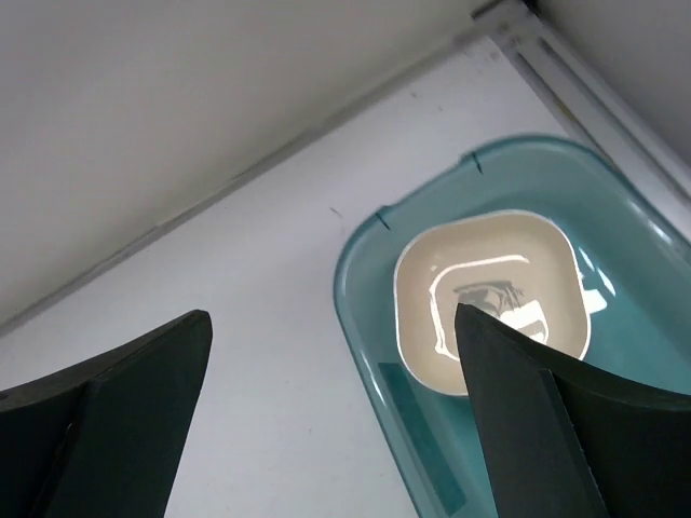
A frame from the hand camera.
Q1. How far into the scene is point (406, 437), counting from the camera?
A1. 32.2cm.

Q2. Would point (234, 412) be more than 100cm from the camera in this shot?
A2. No.

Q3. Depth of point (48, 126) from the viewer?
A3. 47.3cm.

